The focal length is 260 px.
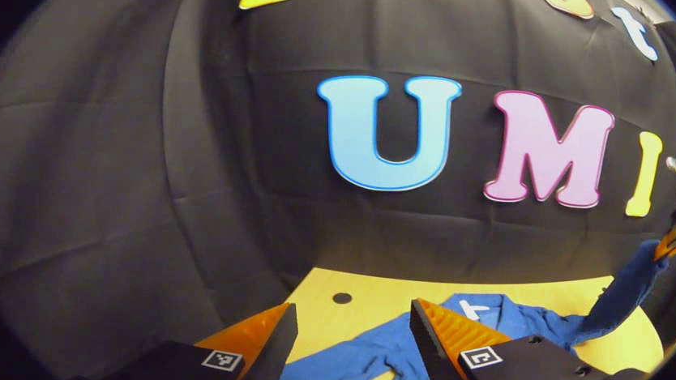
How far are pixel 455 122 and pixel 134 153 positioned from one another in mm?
798

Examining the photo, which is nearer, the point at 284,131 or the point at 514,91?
the point at 514,91

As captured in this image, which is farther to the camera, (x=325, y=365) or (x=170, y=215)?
(x=170, y=215)

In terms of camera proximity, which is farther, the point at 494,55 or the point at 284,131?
the point at 284,131

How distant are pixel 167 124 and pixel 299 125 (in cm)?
37.8

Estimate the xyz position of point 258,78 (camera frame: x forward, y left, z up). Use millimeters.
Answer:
(600, 209, 329)

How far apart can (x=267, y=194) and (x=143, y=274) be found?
0.455m

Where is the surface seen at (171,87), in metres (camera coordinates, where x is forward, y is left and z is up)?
(0.566, 0.473, 0.328)

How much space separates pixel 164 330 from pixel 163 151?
0.593 m

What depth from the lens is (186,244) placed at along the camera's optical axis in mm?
643

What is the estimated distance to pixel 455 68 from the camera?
0.478 metres

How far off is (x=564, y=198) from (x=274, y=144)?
2.554 feet

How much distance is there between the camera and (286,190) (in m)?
0.705

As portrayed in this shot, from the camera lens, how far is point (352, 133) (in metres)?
0.586

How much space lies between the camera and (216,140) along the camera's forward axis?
67.9cm

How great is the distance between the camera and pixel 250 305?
0.783 metres

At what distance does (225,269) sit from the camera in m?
0.726

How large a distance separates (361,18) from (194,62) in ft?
1.607

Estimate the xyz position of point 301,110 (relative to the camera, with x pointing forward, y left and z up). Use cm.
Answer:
(60.7, 9.2, 22.2)

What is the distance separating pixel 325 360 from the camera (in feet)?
1.373

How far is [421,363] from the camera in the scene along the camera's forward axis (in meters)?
0.389
